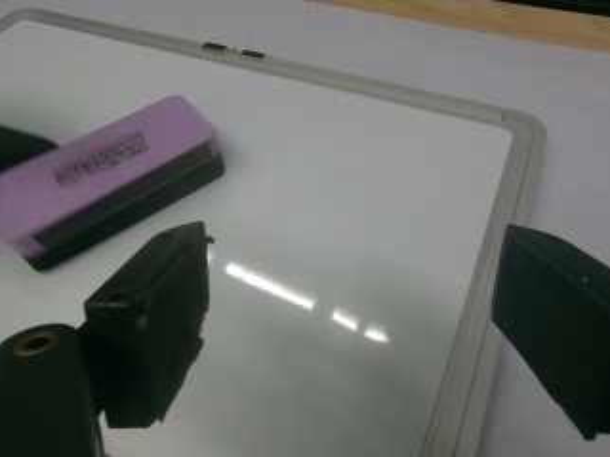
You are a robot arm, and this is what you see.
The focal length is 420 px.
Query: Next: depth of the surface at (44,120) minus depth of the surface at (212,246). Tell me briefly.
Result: Roughly 7.1 cm.
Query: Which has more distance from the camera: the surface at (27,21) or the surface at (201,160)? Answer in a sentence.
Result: The surface at (27,21) sits farther back.
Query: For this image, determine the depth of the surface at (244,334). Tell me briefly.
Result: About 17.8 cm from the camera.
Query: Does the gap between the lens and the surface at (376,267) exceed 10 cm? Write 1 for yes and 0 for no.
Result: 1
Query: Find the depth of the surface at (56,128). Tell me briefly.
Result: Close to 27.2 cm.
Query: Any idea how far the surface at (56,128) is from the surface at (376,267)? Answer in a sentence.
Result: I'd say 22.8 cm.
